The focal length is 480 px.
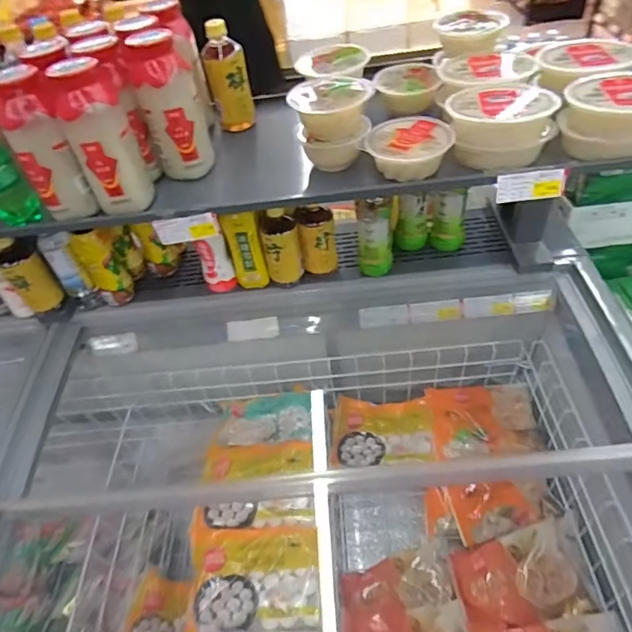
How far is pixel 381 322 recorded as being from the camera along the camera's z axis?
0.911 meters

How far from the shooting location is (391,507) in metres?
1.027

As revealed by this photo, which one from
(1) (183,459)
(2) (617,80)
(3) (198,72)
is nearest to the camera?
(2) (617,80)

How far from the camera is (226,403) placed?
1075 mm

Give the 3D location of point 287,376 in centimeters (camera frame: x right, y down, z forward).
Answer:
(-6.1, 12.7, 101.4)

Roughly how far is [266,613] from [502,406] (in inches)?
23.57

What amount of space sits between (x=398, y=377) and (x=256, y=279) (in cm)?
37.1

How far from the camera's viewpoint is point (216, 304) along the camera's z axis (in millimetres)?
982

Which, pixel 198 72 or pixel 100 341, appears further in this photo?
pixel 100 341

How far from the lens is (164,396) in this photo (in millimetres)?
1033

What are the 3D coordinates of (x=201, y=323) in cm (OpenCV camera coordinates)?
(-23.8, 1.5, 100.0)

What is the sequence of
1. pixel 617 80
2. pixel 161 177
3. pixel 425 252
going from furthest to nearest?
pixel 425 252
pixel 161 177
pixel 617 80

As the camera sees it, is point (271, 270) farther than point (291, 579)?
Yes

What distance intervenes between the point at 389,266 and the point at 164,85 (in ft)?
1.608

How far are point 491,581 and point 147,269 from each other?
87.0 centimetres

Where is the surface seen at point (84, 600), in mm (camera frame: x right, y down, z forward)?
(-554, 681, 1148)

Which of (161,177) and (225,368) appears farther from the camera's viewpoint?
(225,368)

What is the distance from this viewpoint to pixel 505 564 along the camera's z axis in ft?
2.677

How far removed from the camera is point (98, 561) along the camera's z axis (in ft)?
3.892

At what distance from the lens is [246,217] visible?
84.4 centimetres

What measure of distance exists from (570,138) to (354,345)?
0.532m

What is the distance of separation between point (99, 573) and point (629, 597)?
113.0 centimetres

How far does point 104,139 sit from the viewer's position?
2.118 ft
